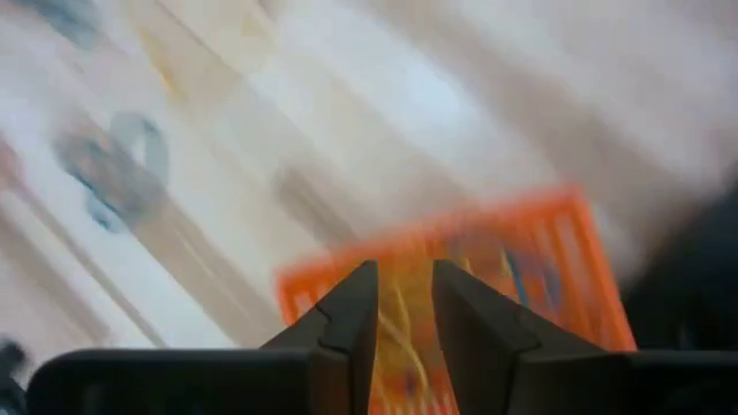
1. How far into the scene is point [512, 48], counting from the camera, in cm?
22.9 centimeters
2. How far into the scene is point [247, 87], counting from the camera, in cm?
25.4 centimeters
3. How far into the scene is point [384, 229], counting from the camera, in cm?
23.8 centimeters
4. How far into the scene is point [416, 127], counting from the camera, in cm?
23.7 centimeters
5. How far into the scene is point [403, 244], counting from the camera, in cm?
23.5 centimeters
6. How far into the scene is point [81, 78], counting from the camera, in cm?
27.4 centimeters
